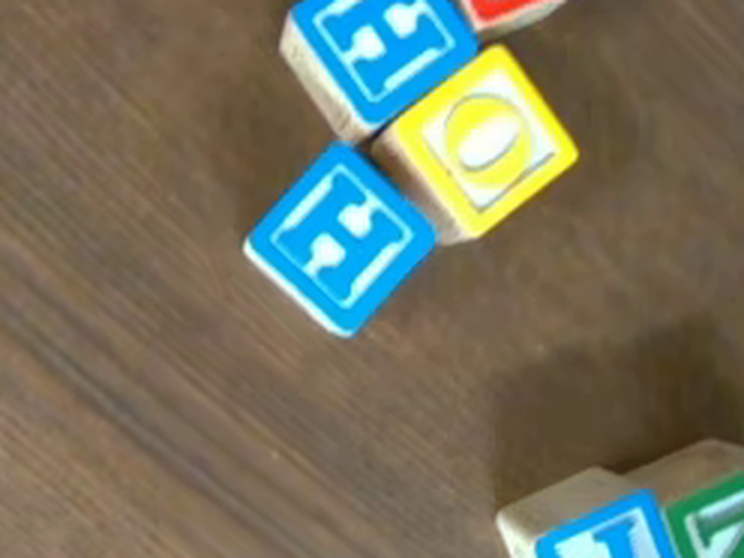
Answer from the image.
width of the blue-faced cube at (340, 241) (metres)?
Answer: 0.030 m
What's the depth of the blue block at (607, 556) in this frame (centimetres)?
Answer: 21.6 cm
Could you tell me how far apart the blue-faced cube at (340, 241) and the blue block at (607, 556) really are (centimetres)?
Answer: 9.1 cm
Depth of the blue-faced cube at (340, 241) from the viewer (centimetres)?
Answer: 20.5 cm
